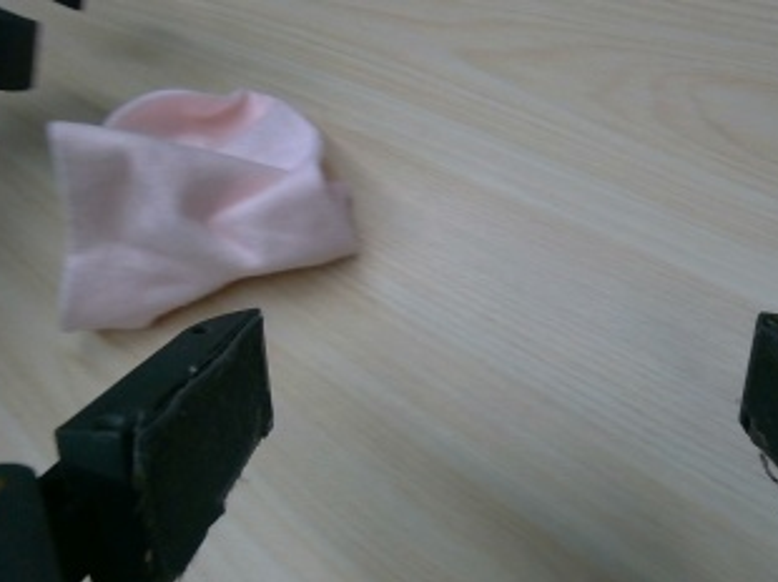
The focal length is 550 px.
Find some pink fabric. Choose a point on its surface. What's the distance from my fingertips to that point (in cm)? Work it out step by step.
Where the fingertips would meet: pixel (501, 332), depth ~ 11.2 cm
Pink fabric: pixel (207, 206), depth ~ 17.0 cm
Forward = object depth - fingertip depth = 17.0 - 11.2 = 5.8 cm
Right of the fingertips ~ -8.7 cm
Down from the fingertips ~ -3.6 cm
Total distance = sqrt(forward**2 + right**2 + down**2) = sqrt(5.8**2 + (-8.7)**2 + (-3.6)**2) = 11.1 cm
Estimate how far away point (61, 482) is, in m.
0.059
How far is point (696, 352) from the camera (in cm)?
14.3
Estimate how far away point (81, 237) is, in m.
0.165
